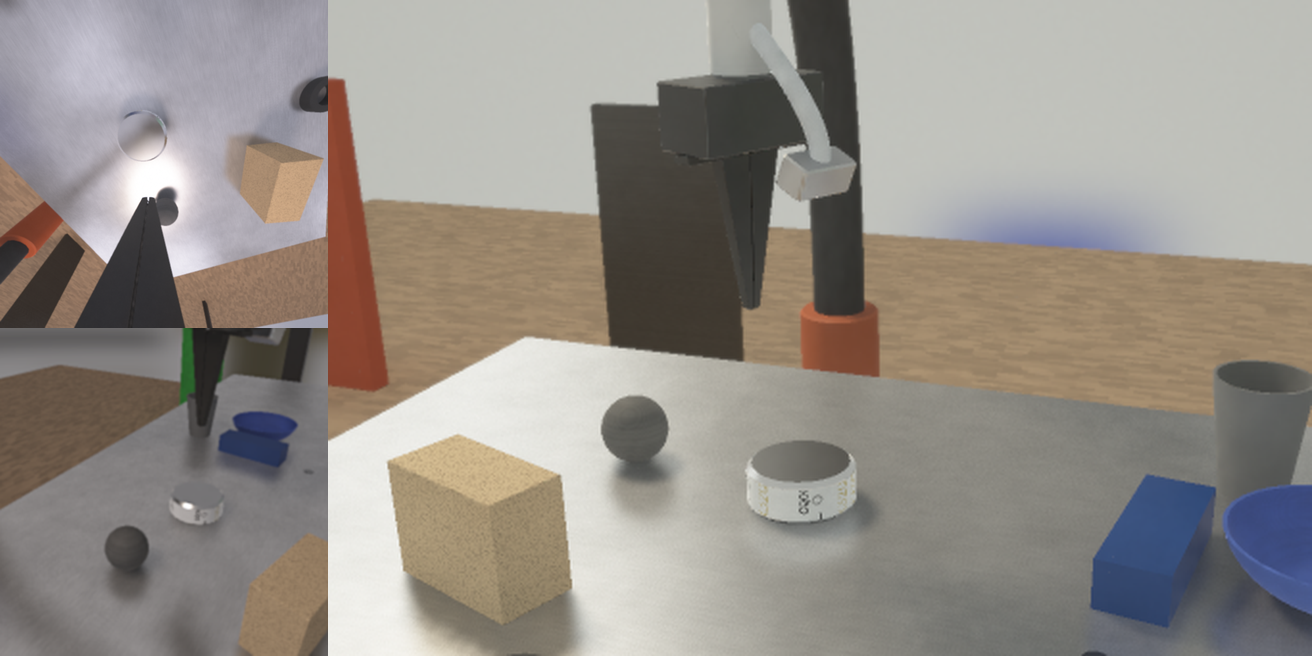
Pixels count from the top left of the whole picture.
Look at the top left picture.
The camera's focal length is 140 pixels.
- Sideways adjustment for the roll of tape, in metres?
- Maybe 0.249 m to the right.
- Please give the horizontal and the vertical move that line up the jaws with the ball. Report lengths in metres.
- Slide 0.022 m to the right and 0.115 m down.
- To get my fingers lined up with the box, which way and how far do I move sideways, in metres?
- Close to 0.183 m to the right.
- Can you tell how far the roll of tape is from the camera, in metres?
- Roughly 0.216 m.
- How much more forward travel do the fingers need to be level with the ball, in metres?
- 0.110 m.
- remaining fingertip advance to the box, in metres?
- Estimated 0.070 m.
- on the wrist cam picture how far up or down is the roll of tape from where the fingers aim
Report lengths in metres.
- Around 0.092 m up, I think.
